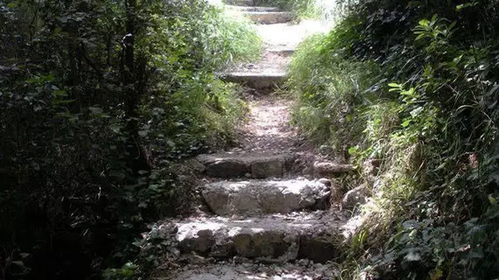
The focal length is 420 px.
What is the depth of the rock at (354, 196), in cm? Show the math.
Edge pixels: (341, 205), (368, 189)
Actual span ≈ 23.3 cm
Apparent span = √((368 − 341)² + (205 − 189)²) = 31 px
Depth = focal length × actual span ÷ apparent span = 420 × 23.3 ÷ 31 = 315.7 cm
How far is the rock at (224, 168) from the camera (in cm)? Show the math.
Edge pixels: (204, 169), (248, 169)
Actual span ≈ 40.9 cm
Apparent span = 248 − 204 = 44 px
Depth = focal length × actual span ÷ apparent span = 420 × 40.9 ÷ 44 = 390.4 cm
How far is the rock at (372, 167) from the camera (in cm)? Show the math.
Edge pixels: (363, 163), (381, 163)
Actual span ≈ 13.8 cm
Apparent span = 381 − 363 = 18 px
Depth = focal length × actual span ÷ apparent span = 420 × 13.8 ÷ 18 = 322.0 cm
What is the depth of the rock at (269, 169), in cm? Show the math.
Edge pixels: (250, 170), (283, 166)
Actual span ≈ 31.2 cm
Apparent span = √((283 − 250)² + (170 − 166)²) = 33 px
Depth = focal length × actual span ÷ apparent span = 420 × 31.2 ÷ 33 = 397.1 cm
